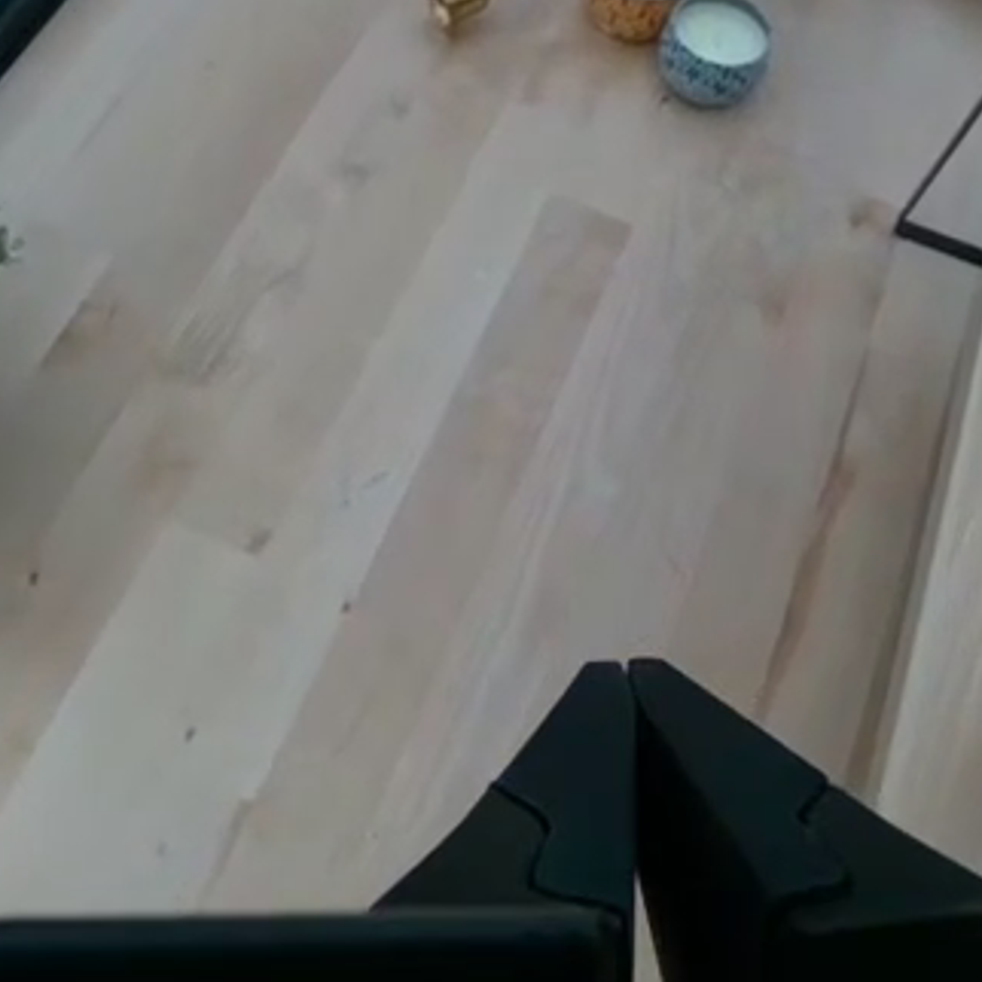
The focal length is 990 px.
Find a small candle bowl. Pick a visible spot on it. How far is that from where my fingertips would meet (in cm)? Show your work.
Where the fingertips would meet: at (614, 694), depth ≈ 11.0 cm
Small candle bowl: at (709, 74), depth ≈ 55.6 cm
Forward = object depth − fingertip depth = 55.6 − 11.0 = 44.6 cm
Right of the fingertips ≈ 9.5 cm
Down from the fingertips ≈ -27.2 cm
Straight-line distance = √(forward² + right² + down²) = √(44.6² + 9.5² + (-27.2)²) = 53.1 cm
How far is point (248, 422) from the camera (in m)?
0.473
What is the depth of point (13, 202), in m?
0.503
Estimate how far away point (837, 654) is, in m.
0.460
